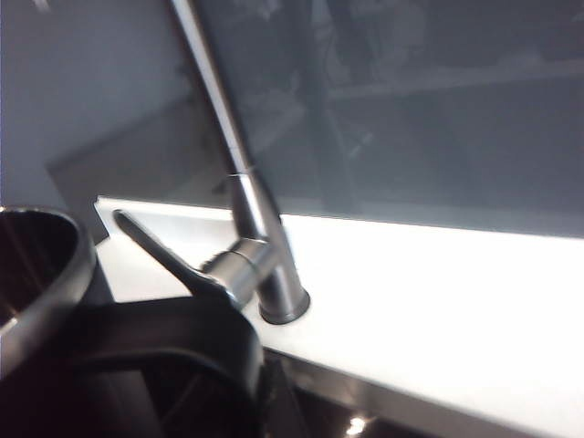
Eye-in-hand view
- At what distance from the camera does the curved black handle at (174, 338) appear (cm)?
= 7.6
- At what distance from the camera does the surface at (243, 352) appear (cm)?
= 8.0
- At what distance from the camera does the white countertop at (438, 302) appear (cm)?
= 35.4
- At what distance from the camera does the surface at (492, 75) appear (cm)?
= 26.7
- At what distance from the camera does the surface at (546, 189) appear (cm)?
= 28.9
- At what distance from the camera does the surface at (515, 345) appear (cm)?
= 30.3
